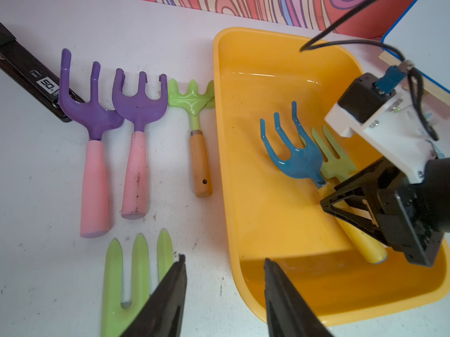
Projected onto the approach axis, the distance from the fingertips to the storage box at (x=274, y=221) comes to 0.131 metres.
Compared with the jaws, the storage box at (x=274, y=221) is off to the right.
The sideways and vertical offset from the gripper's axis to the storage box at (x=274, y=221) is 0.068 metres to the right and 0.088 metres down.
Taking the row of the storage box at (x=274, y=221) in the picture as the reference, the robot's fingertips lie below it.
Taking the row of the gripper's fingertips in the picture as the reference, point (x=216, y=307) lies below it.
